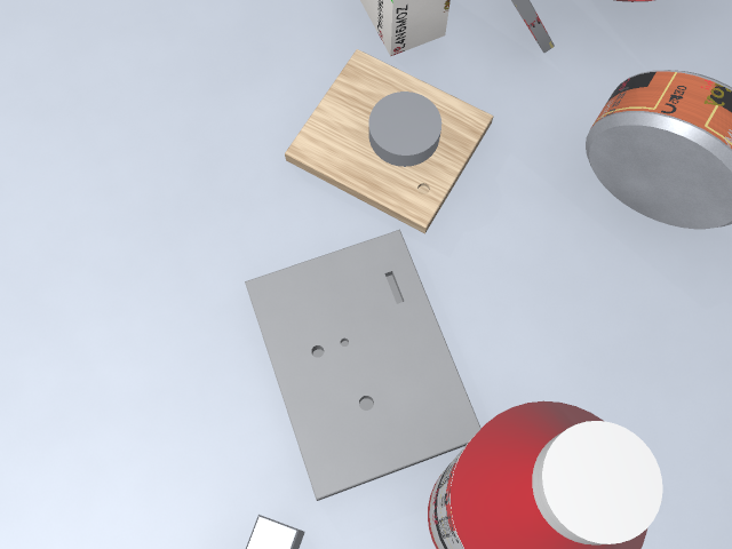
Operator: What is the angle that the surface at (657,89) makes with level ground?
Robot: 35°
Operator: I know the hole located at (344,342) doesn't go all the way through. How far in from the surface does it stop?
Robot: 0.2 inches
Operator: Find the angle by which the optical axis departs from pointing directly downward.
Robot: 20°
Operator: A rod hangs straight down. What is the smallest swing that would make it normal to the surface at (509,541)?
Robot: 65°
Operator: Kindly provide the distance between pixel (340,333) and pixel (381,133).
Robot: 4.3 inches
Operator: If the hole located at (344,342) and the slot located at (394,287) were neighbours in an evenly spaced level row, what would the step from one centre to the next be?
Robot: 1.5 inches
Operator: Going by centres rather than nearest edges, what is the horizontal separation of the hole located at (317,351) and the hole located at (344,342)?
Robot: 0.6 inches
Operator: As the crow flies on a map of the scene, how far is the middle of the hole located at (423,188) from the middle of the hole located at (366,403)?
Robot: 4.7 inches
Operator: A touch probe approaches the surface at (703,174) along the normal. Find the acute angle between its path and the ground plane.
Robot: 0°
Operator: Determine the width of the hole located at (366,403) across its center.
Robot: 0.3 inches
